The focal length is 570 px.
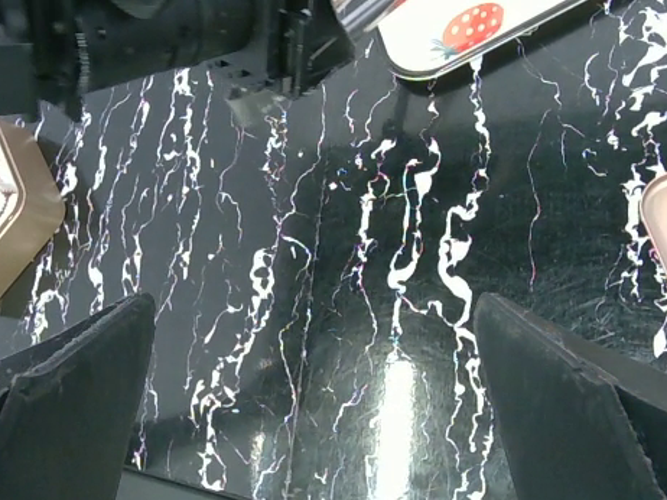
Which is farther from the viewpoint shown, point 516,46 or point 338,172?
point 338,172

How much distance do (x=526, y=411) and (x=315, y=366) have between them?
34.2 cm

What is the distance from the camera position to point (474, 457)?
37.6cm

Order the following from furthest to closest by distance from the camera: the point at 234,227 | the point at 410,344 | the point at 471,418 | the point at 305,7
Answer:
the point at 234,227, the point at 410,344, the point at 471,418, the point at 305,7

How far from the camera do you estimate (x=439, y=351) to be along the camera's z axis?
1.324ft

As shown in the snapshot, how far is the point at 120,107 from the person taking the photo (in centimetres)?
64.6

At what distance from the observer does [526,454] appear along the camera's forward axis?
0.380 ft

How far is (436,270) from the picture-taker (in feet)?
1.372

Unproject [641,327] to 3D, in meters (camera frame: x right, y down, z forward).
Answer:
(0.188, 0.047, 0.348)

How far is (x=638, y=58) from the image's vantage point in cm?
38.4

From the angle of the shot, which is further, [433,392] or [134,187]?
[134,187]

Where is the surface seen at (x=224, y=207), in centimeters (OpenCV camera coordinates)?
(-10.3, -4.0, 53.2)

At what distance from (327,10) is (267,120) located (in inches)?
7.91

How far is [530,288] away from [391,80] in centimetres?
20.9

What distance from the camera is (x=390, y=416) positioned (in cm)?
41.0

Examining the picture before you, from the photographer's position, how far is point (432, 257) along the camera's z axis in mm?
423

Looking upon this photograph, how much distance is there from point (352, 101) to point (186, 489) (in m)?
0.360

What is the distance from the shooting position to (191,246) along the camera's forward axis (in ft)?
1.773

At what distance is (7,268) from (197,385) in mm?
312

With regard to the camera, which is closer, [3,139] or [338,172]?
[338,172]

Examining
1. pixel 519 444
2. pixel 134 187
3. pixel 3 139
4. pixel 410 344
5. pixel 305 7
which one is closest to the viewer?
pixel 519 444

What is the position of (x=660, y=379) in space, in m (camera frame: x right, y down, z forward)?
(0.051, 0.020, 0.090)
